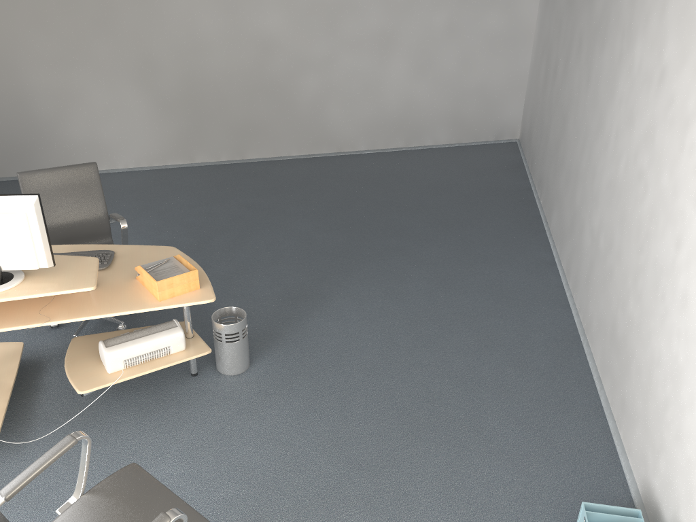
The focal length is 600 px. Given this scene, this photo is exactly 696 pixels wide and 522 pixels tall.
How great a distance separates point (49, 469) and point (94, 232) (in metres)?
1.68

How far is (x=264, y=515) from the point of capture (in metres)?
2.79

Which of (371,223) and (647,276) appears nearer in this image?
(647,276)

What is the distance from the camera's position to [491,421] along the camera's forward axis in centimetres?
339

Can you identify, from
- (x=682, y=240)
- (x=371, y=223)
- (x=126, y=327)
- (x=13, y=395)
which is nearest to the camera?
(x=682, y=240)

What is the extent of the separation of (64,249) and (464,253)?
10.6 ft

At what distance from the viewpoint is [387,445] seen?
3.20 metres

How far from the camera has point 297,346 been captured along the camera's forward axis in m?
4.00

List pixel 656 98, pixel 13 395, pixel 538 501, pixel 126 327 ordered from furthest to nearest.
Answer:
pixel 126 327
pixel 13 395
pixel 656 98
pixel 538 501

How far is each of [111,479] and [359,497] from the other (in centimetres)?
118

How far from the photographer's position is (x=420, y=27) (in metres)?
7.47

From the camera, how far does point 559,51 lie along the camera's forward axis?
6091 millimetres

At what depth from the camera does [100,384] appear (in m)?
3.18

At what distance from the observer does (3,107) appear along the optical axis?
255 inches

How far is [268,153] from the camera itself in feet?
24.9

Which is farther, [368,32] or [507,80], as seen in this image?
[507,80]

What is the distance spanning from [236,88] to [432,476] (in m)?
5.44

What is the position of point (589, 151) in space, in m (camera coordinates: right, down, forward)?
(1.80, -0.82, 4.48)

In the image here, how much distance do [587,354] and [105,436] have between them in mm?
2980

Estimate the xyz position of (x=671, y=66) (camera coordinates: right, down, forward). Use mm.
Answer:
(1605, -965, 2987)

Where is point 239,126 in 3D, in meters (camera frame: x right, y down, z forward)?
(-1.32, -1.64, 7.33)

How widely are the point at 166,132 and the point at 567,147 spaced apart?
449 centimetres
